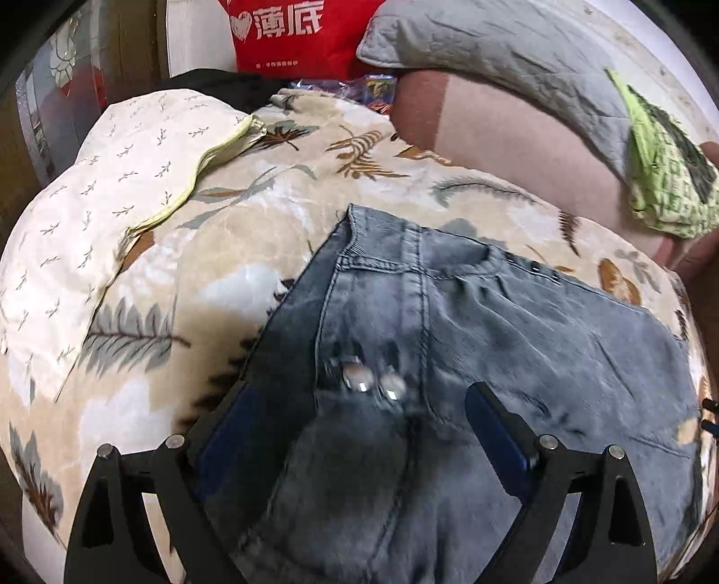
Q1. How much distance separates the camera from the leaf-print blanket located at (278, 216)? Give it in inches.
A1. Around 7.8in

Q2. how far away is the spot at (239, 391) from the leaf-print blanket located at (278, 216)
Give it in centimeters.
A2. Around 14.6cm

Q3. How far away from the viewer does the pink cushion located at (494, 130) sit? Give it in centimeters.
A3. Around 37.9cm

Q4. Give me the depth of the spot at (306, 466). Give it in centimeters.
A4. Around 12.1cm

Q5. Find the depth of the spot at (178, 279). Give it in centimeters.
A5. Around 15.1cm

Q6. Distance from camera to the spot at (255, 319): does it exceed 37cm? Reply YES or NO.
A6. NO

